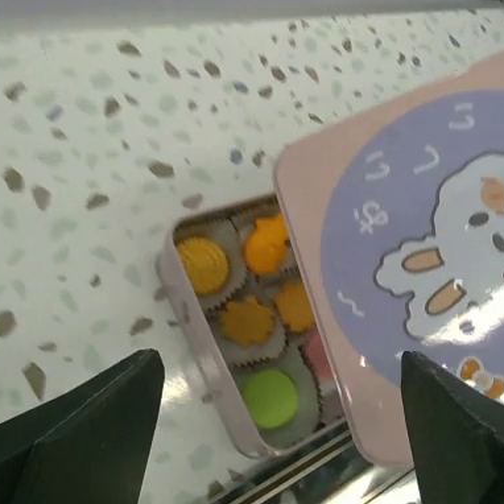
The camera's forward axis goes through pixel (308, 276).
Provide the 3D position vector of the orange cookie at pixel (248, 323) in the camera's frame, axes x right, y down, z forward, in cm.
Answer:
(-4.5, 3.6, 38.8)
